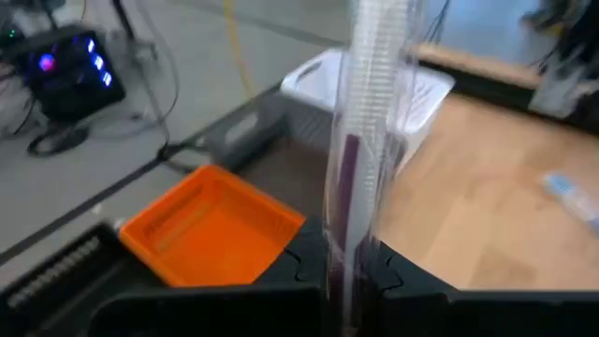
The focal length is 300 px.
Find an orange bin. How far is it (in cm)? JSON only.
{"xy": [212, 232], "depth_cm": 34.0}
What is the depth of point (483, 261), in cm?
30.9
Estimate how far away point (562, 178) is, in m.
0.383
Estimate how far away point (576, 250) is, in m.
0.314
